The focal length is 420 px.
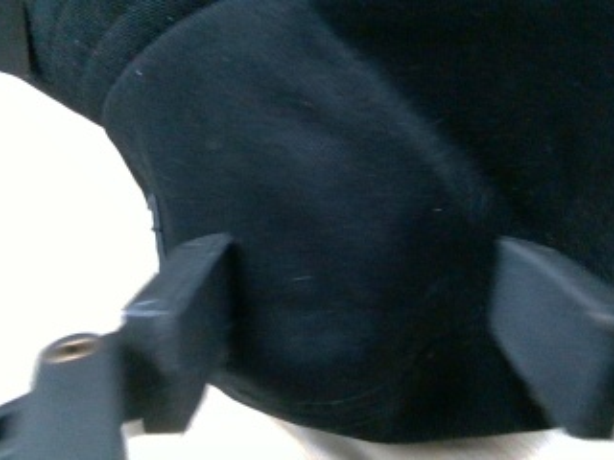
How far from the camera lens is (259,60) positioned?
0.279 feet

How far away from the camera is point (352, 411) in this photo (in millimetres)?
106

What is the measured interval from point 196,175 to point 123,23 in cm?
3.5

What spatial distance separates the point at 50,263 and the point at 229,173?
0.175 m

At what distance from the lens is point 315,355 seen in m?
0.097

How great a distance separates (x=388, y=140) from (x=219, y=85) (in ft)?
0.122

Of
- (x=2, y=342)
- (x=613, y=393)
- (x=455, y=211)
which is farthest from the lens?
(x=2, y=342)

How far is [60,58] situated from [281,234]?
0.066m

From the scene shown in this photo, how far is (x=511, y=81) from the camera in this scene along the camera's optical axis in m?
0.097

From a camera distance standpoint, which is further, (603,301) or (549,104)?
(549,104)

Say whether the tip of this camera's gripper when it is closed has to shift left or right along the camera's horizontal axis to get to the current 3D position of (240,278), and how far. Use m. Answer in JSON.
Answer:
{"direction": "left", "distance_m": 0.028}

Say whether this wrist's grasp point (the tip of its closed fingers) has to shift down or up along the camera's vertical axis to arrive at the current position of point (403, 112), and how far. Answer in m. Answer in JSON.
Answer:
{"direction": "up", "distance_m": 0.030}

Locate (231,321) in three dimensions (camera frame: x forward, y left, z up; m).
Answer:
(0.097, 0.017, -0.021)

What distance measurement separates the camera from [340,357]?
0.316 feet

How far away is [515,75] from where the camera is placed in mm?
97

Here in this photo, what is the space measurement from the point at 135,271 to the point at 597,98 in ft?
0.650

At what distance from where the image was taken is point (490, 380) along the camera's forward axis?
105 mm

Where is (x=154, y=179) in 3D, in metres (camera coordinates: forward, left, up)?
(0.102, 0.037, 0.012)

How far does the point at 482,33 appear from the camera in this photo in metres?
0.094

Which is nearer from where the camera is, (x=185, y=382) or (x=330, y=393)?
(x=185, y=382)

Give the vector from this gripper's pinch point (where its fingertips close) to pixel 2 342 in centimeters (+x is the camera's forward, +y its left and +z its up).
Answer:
(7.6, 14.7, -4.3)

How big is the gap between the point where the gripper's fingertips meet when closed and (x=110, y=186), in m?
0.205

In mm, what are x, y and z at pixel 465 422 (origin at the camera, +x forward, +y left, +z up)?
(113, -44, -53)

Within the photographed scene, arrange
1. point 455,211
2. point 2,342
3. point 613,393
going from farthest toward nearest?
point 2,342, point 455,211, point 613,393

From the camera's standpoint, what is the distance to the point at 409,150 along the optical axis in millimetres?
85

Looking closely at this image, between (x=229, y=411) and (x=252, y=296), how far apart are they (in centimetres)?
7.7
